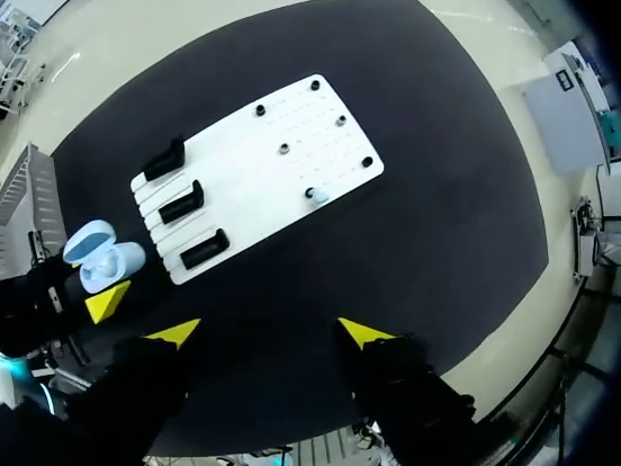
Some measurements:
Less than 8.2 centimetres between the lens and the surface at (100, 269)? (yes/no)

no

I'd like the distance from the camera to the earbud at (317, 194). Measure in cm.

In camera coordinates, the earbud at (317, 194) has a depth of 24.2 centimetres.

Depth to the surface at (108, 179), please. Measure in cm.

The depth of the surface at (108, 179) is 24.8 centimetres.

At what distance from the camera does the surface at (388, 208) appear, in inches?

The surface at (388, 208) lies at roughly 11.1 inches from the camera.

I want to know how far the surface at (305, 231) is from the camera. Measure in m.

From where the picture was taken, the surface at (305, 231) is about 0.272 metres away.

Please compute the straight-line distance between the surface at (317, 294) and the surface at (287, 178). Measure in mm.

The distance from the surface at (317, 294) to the surface at (287, 178) is 138 millimetres.

